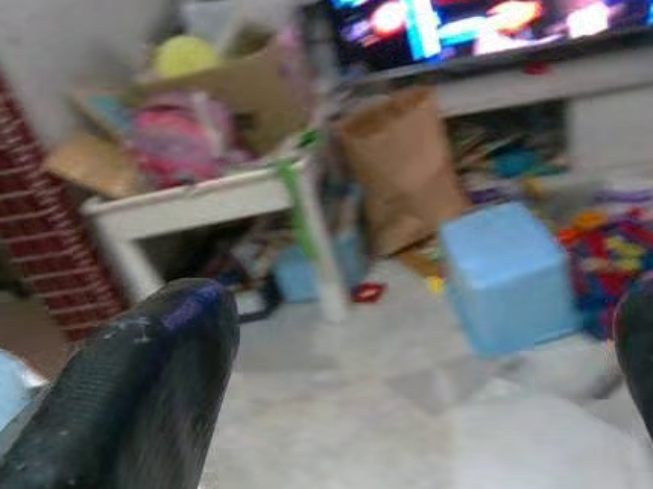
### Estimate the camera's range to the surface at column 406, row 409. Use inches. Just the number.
42.3

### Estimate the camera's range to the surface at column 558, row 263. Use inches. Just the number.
41.8

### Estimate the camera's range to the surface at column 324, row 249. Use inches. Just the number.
49.4

